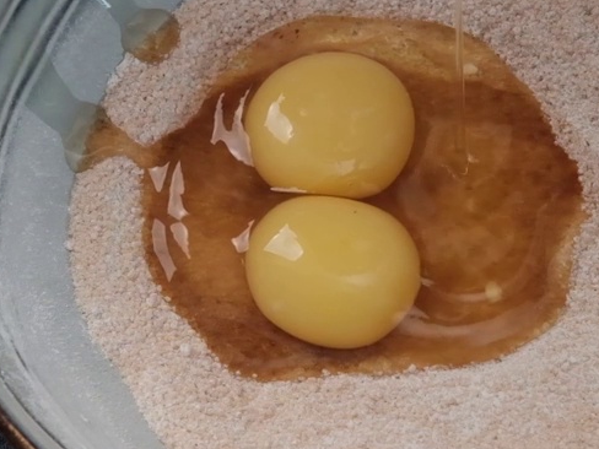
How wide is the second egg yolk near (332, 270), for grasping purposes? 4.2 centimeters.
The second egg yolk near (332, 270) is how far from the camera? 48.5 centimeters.
